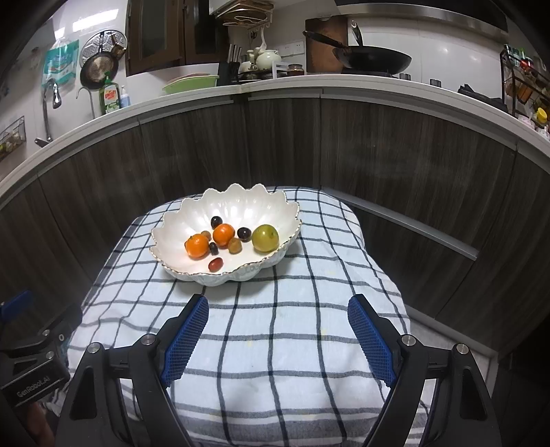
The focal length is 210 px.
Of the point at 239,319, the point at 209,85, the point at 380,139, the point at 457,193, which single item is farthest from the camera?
the point at 209,85

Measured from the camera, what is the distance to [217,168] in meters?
0.83

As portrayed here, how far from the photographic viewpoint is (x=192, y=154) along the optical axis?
0.71m

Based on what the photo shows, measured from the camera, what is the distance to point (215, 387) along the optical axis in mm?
196

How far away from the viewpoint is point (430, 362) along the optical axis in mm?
56

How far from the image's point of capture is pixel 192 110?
2.067 ft

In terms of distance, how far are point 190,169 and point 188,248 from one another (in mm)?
491

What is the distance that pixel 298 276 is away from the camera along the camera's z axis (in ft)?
1.11

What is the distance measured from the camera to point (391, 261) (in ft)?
2.14

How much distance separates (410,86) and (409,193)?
0.30 metres

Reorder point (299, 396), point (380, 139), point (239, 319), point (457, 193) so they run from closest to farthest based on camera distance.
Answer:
point (299, 396) < point (239, 319) < point (457, 193) < point (380, 139)

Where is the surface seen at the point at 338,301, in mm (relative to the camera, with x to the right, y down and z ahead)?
(88, 95, 291)

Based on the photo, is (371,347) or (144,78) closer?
(371,347)

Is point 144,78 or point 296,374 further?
point 144,78

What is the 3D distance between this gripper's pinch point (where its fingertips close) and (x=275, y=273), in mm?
224

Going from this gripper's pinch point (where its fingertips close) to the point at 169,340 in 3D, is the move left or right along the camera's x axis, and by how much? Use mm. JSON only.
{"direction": "left", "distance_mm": 44}

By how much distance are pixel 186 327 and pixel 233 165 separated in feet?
2.92

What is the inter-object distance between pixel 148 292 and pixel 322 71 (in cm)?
128.2

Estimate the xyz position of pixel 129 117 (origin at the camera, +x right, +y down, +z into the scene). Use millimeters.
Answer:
(-464, -372, 460)

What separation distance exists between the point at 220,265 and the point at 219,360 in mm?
170

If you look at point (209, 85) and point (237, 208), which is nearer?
point (237, 208)

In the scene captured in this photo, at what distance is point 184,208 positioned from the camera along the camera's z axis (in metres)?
0.44

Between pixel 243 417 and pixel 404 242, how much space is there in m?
0.63

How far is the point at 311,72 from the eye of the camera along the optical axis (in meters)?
0.95

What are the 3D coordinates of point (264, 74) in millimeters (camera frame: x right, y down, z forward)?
(-85, -987, 1019)

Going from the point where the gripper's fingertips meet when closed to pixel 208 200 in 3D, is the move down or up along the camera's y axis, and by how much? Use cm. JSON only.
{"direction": "up", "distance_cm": 12.0}

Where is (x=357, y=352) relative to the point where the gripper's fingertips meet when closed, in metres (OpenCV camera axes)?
(0.095, 0.104, 0.087)
